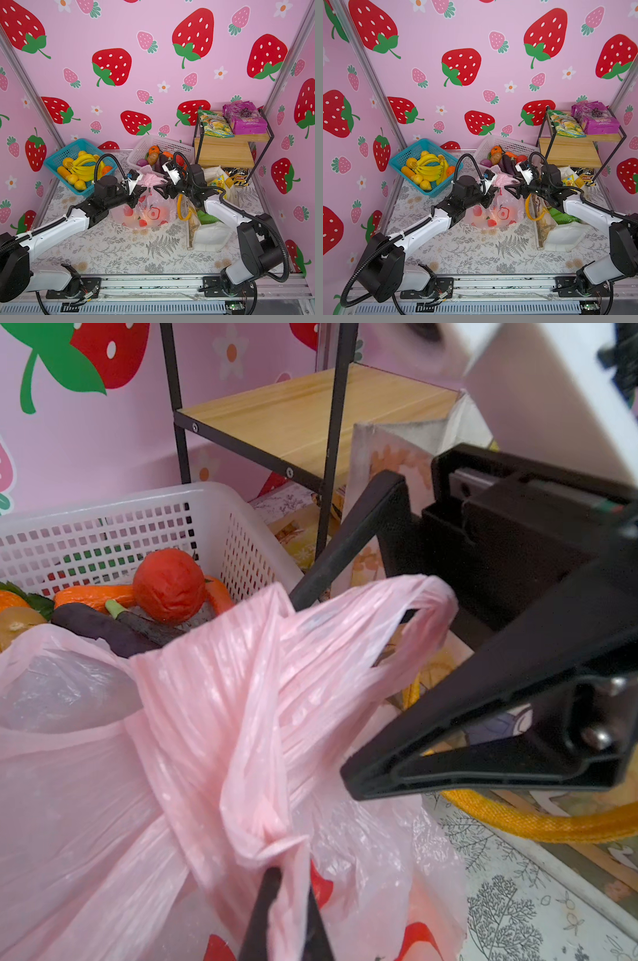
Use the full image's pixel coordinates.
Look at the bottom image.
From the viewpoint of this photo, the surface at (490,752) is 12 centimetres away.
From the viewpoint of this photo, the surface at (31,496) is 41 centimetres away.
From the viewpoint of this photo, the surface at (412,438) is 26 centimetres away.
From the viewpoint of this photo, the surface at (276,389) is 46 centimetres away.
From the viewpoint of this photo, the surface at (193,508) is 45 centimetres away.
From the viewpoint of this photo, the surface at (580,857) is 30 centimetres away.
